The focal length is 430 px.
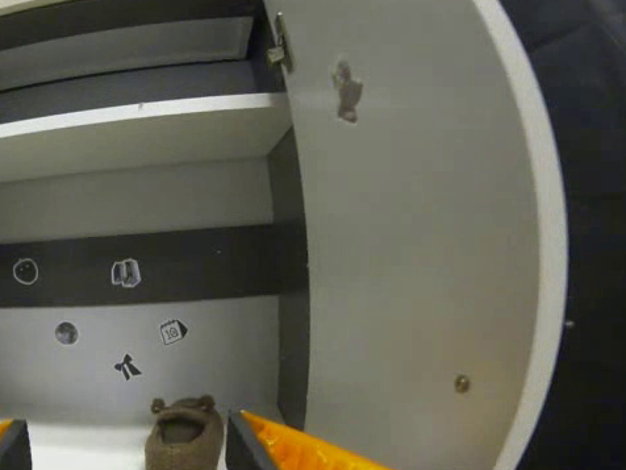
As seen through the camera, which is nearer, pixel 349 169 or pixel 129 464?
pixel 349 169

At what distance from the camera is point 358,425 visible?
261 millimetres

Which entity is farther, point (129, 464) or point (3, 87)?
point (3, 87)

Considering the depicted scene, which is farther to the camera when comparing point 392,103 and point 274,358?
point 274,358

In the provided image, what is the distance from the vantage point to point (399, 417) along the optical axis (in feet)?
0.70

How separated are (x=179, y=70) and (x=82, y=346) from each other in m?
0.53

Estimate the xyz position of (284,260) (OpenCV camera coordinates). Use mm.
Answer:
(-39, 39, 585)

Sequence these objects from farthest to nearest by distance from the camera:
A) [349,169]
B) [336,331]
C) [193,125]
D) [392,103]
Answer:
[193,125] → [336,331] → [349,169] → [392,103]

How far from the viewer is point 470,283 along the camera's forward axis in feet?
0.54

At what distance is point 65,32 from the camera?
15.07 inches

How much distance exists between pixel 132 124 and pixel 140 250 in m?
0.29

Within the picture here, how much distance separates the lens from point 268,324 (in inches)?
25.61

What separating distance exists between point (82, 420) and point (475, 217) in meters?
0.63

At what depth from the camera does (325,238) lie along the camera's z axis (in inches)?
12.95

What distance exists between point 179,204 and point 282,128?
242 millimetres

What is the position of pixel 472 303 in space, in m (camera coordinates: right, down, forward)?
(0.068, 0.029, 0.164)

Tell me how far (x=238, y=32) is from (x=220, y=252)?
1.203ft

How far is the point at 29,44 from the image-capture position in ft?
1.25

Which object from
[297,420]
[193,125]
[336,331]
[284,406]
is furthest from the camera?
[284,406]

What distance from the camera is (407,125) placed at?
19.9cm

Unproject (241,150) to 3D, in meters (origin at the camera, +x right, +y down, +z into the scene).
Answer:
(-0.095, -0.132, 0.574)

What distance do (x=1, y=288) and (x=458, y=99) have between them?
26.67 inches

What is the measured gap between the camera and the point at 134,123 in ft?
1.19
